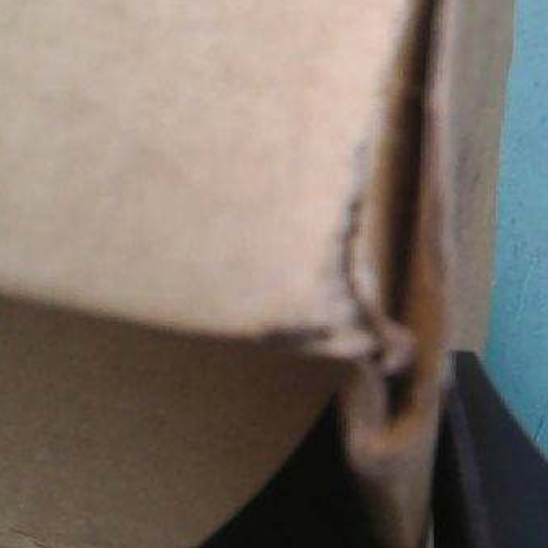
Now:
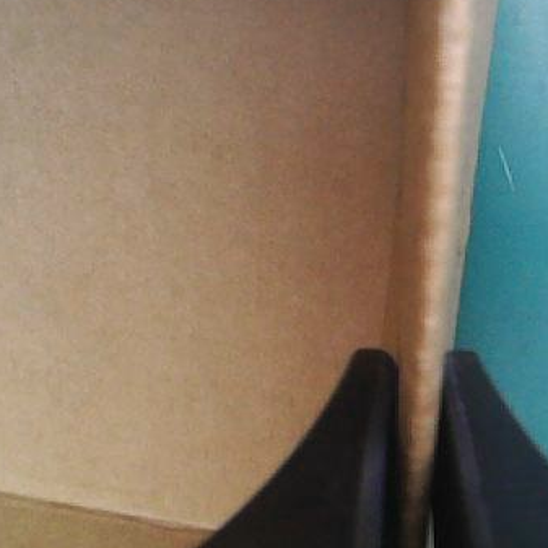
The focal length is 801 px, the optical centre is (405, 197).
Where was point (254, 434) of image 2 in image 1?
hidden
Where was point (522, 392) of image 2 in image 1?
hidden
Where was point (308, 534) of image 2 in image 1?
on the gripper
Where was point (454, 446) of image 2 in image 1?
on the gripper
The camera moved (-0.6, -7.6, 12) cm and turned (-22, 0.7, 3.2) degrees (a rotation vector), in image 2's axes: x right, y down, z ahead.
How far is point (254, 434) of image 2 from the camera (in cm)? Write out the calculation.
Match in image 1: hidden, so can't triangulate
Estimated depth ≈ 20.8 cm
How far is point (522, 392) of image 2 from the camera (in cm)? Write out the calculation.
Match in image 1: hidden, so can't triangulate
Estimated depth ≈ 21.5 cm
